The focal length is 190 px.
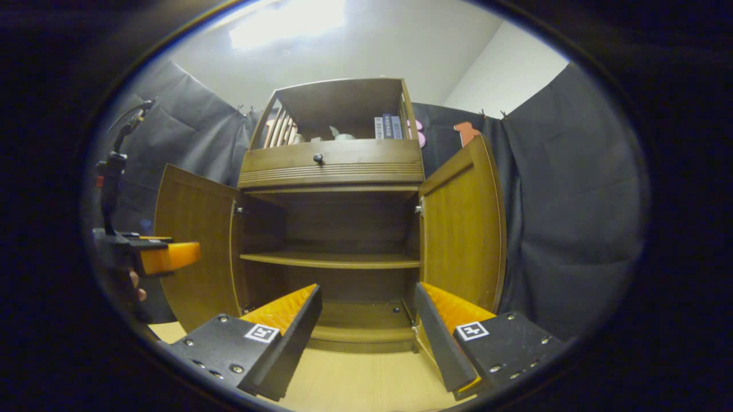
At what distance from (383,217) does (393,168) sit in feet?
1.25

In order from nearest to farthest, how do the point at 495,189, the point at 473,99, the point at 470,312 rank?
1. the point at 470,312
2. the point at 495,189
3. the point at 473,99

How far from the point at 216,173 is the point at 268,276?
61.5 cm

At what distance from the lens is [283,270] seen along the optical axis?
68.8cm

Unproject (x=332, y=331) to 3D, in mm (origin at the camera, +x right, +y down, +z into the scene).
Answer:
(-115, 450, 474)

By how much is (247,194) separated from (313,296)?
0.49 m

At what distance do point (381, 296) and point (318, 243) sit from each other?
1.298 ft

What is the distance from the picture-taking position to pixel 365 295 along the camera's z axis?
753mm

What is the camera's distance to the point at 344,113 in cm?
78.2

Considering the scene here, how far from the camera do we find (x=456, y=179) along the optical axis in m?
0.26

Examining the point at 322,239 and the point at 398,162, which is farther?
the point at 322,239

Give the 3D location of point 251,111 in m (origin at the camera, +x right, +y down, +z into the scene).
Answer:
(-0.748, -0.724, 0.841)

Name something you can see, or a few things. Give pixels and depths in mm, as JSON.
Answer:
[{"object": "single shelf", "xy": [331, 260], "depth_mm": 483}]

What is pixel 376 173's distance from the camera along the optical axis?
44.2 centimetres

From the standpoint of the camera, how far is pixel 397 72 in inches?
62.26

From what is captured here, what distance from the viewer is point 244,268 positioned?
1.437 feet

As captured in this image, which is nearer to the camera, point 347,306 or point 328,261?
point 328,261

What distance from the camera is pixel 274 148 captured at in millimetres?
450
